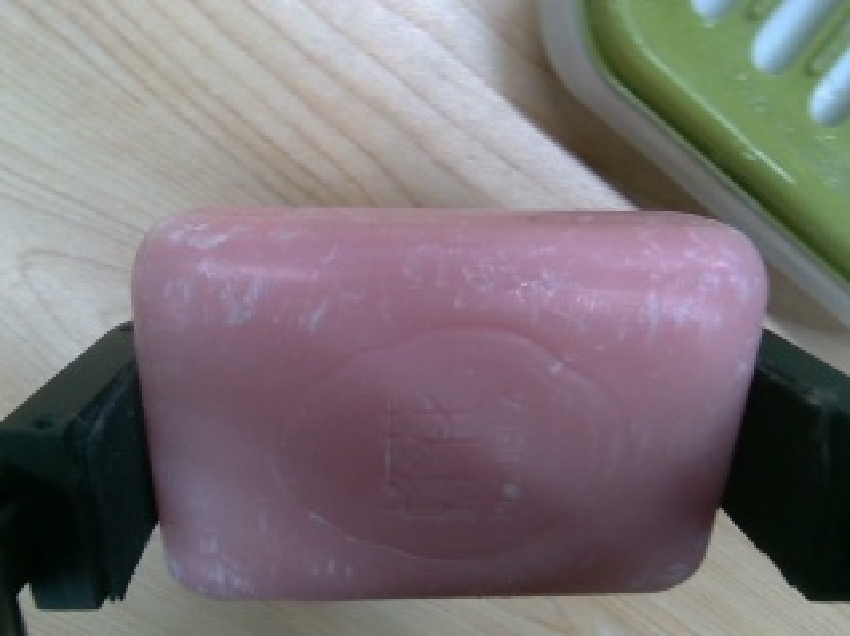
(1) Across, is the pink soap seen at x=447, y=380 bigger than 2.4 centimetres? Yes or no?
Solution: yes
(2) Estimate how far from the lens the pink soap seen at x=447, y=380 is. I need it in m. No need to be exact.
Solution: That's 0.06 metres.
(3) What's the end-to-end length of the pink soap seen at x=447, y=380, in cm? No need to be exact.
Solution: Estimated 7 centimetres.
